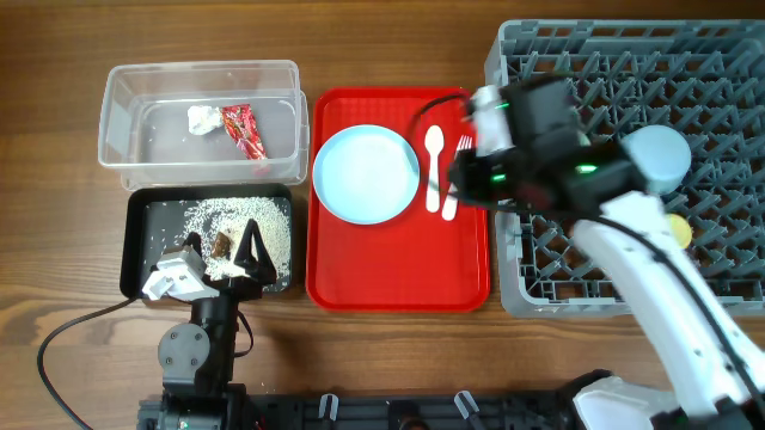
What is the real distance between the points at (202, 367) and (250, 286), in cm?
14.3
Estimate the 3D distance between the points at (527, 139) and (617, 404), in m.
0.304
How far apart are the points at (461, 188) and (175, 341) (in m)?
0.361
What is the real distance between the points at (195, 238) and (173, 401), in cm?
22.6
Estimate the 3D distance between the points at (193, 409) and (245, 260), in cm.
18.1
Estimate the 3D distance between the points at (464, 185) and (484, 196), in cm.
3.1
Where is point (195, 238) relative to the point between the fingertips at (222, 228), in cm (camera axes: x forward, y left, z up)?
1.5, 4.3, -1.4
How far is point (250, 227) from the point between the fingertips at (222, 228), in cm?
5.6
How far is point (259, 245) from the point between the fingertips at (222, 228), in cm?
6.4
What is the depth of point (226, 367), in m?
0.664
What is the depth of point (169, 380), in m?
0.576
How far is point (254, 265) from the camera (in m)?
0.682
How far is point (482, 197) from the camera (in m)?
0.644
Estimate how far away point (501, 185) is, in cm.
60.0
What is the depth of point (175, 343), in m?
0.592
